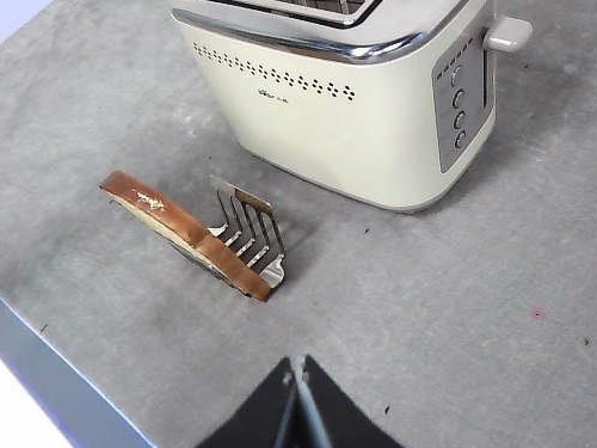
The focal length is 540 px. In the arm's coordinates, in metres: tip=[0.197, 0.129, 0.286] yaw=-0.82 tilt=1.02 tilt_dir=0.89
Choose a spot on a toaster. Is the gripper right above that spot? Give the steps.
Toaster: pixel (355, 84)
Going straight down, the gripper lands: below the image
Error right in the image ≈ 0.014 m
Error up in the image ≈ 0.262 m
Image right, in the arm's axes = (cos(yaw), sin(yaw)) = (cos(-0.82), sin(-0.82)) = (0.682, -0.731)
Image up, in the arm's axes = (-sin(yaw), cos(yaw)) = (0.731, 0.682)
Move = error right × image right + error up × image up = 0.014 × (0.682, -0.731) + 0.262 × (0.731, 0.682) = (0.201, 0.168) m
Goal = tip + move = (0.197, 0.129) + (0.201, 0.168) = (0.398, 0.297) m
Length of the move = √(0.201² + 0.168²) = 0.262 m
Lined up (within 0.02 m)? 0.262 ≥ 0.02, so no
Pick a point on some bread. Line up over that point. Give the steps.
Bread: pixel (164, 215)
Going straight down, the gripper lands: below the image
Error right in the image ≈ -0.127 m
Error up in the image ≈ 0.202 m
Image right, in the arm's axes = (cos(yaw), sin(yaw)) = (cos(-0.82), sin(-0.82)) = (0.682, -0.731)
Image up, in the arm's axes = (-sin(yaw), cos(yaw)) = (0.731, 0.682)
Move = error right × image right + error up × image up = -0.127 × (0.682, -0.731) + 0.202 × (0.731, 0.682) = (0.061, 0.231) m
Goal = tip + move = (0.197, 0.129) + (0.061, 0.231) = (0.258, 0.360) m
Length of the move = √(0.061² + 0.231²) = 0.239 m
Lined up to begin with (within 0.02 m)? 0.239 ≥ 0.02, so no
